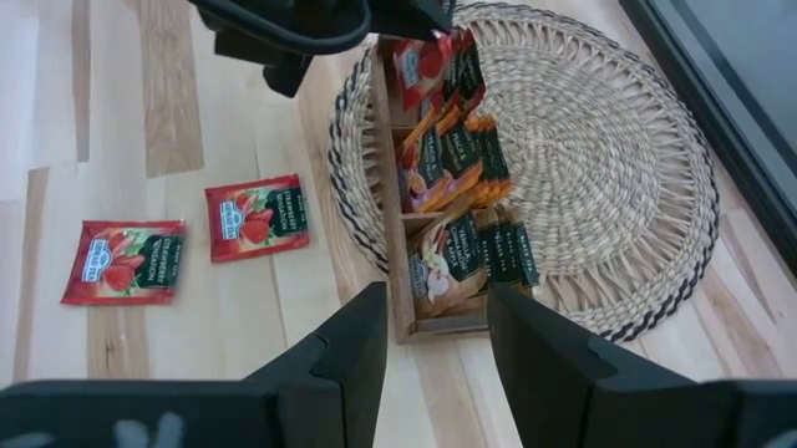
Q1. How far should the jaws open to grab the red tea sachet at (x=126, y=265) in meters?
A1. 0.074

Q2. distance camera the red tea sachet at (x=126, y=265)
(Unit: meters)
A2. 0.299

